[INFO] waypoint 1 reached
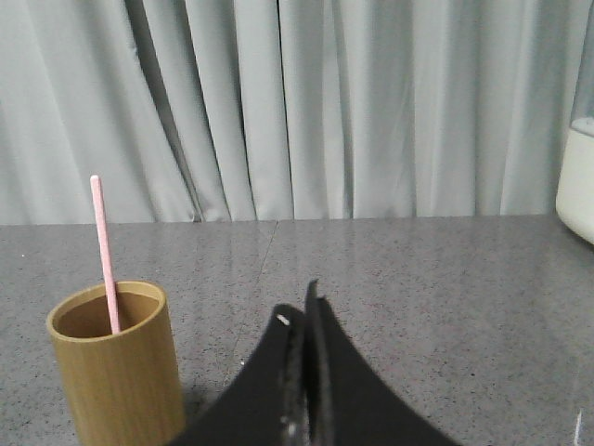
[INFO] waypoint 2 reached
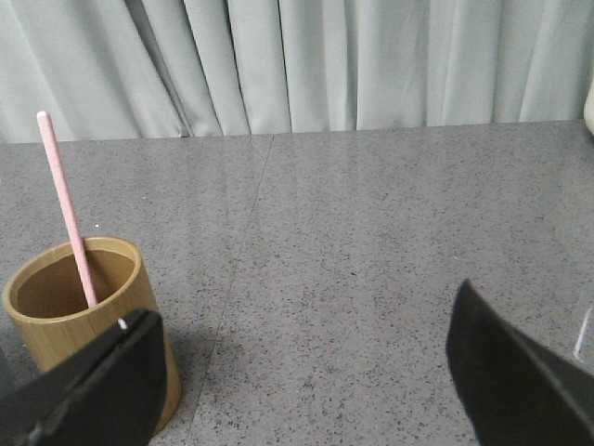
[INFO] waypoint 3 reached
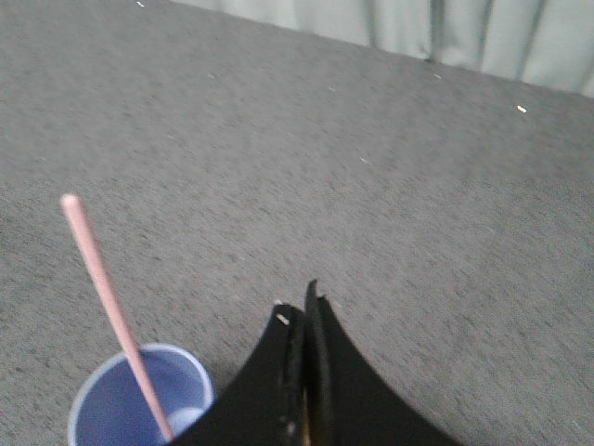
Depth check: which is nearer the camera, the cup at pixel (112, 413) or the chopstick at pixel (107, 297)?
The chopstick
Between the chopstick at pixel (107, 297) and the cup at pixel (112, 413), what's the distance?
0.094 metres
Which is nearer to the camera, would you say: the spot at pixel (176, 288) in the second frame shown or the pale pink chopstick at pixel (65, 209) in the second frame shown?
The pale pink chopstick at pixel (65, 209) in the second frame shown
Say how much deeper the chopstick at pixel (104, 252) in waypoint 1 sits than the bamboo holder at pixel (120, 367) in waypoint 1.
0.056 metres
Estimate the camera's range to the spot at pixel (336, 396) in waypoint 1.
0.073 metres
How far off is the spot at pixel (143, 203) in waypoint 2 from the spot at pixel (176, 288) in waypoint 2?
0.190 metres
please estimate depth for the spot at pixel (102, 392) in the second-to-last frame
0.085 metres
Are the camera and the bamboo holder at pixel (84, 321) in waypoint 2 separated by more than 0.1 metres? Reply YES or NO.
YES
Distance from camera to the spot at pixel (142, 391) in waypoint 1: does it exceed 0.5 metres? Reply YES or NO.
NO
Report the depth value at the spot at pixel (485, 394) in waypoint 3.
0.350 metres
